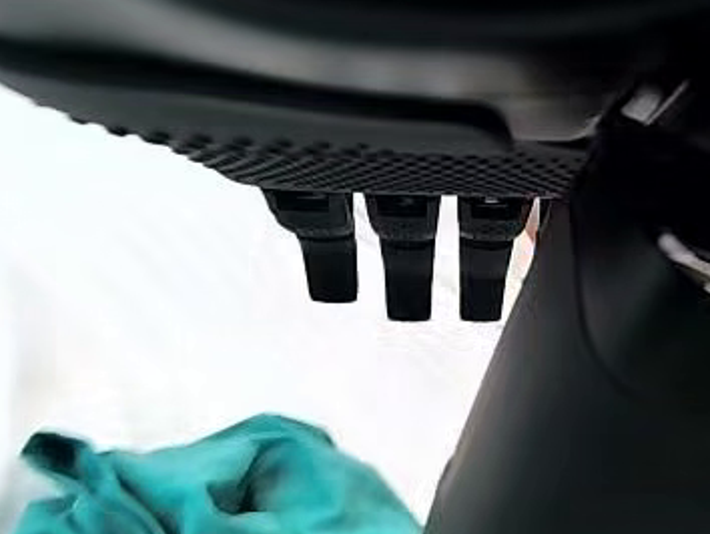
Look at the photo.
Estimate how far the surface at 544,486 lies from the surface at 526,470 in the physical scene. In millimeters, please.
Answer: Straight line: 3 millimeters.
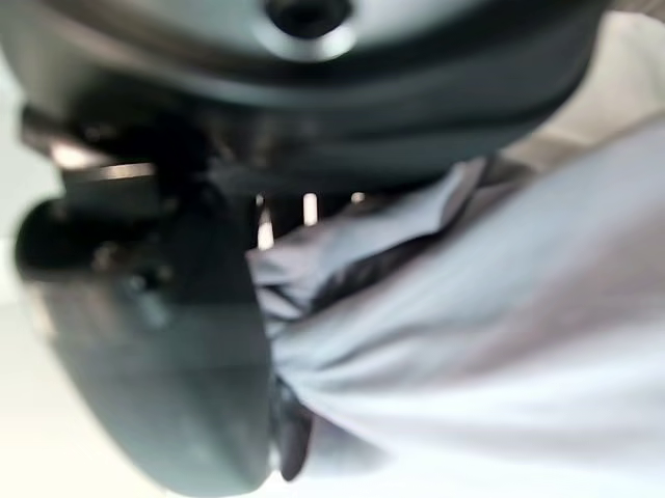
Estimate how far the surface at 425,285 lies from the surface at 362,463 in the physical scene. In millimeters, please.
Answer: Straight line: 69 millimeters.
